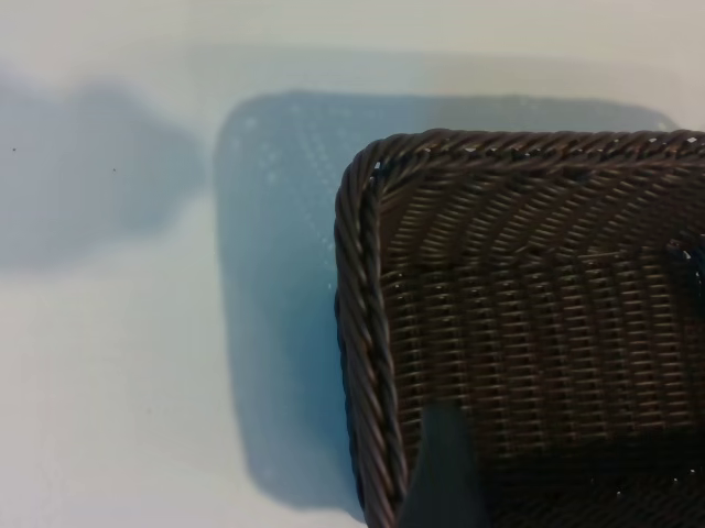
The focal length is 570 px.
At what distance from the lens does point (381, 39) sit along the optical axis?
325 mm

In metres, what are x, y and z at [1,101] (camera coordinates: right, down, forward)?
(-0.166, -0.069, 0.267)

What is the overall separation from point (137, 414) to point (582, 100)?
308 mm

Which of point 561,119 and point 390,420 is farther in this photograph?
point 561,119

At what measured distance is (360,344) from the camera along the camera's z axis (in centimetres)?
22.3

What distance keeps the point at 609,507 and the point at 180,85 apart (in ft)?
1.011

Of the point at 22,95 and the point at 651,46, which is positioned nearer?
the point at 22,95

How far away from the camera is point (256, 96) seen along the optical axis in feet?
0.990

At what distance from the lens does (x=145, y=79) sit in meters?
0.287

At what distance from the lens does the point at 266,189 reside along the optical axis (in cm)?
29.7

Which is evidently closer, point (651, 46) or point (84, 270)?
point (84, 270)

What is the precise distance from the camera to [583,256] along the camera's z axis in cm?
31.9

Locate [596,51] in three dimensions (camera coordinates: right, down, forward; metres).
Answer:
(0.150, -0.126, 0.363)

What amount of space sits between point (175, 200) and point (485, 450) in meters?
0.201

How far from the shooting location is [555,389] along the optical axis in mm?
307

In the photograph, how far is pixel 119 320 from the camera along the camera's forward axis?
26.9 centimetres

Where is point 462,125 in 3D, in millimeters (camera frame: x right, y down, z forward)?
(60, -72, 331)

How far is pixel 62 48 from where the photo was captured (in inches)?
10.96

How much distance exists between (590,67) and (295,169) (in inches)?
7.94

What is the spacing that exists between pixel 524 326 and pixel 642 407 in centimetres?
8.3

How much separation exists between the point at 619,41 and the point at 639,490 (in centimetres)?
26.9
